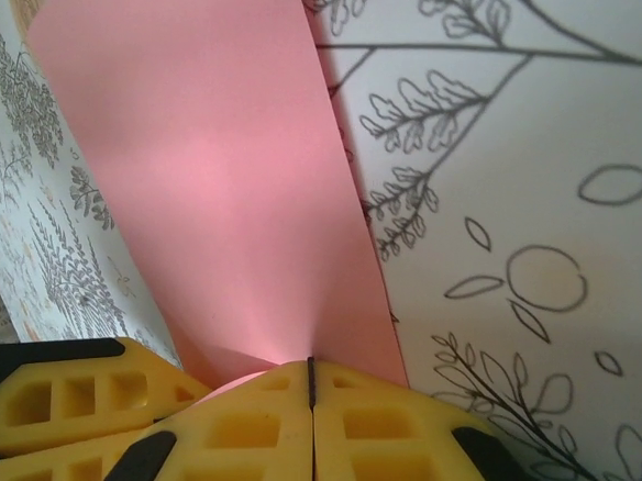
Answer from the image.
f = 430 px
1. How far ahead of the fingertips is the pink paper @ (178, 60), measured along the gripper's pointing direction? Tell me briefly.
About 0.9 inches, forward only.
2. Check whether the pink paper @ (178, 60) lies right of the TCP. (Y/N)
N
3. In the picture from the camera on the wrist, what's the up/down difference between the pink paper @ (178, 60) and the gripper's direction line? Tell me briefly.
Approximately 2.5 inches up.
